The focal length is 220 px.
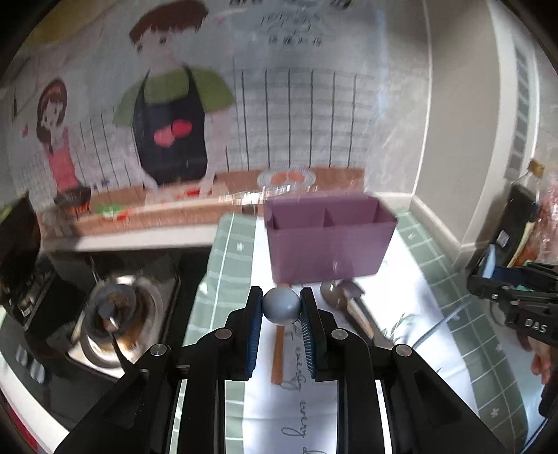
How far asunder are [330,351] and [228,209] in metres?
0.41

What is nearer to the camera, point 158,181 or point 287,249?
point 287,249

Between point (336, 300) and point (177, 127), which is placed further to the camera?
point (177, 127)

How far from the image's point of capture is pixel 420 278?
1.031ft

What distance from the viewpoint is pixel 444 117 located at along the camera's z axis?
11.17 inches

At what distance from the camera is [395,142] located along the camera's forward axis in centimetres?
37.7

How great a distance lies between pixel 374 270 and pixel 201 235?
1.128 feet

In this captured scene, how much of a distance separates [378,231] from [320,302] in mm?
130

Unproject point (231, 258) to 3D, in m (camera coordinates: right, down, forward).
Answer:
(-0.083, 0.038, 0.361)

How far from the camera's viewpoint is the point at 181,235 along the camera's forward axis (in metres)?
0.44

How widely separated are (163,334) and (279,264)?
194 millimetres

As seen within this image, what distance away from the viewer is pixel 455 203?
0.31 meters

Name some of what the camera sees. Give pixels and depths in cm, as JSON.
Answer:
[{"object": "purple caddy", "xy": [331, 241], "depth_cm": 27.6}]

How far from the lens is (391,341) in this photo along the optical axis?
9.31 inches

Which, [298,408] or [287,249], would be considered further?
[287,249]

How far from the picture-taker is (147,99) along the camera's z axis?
0.30 m

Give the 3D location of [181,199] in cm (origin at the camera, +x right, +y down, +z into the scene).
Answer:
(-22.0, -8.0, 43.7)

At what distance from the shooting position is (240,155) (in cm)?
38.9
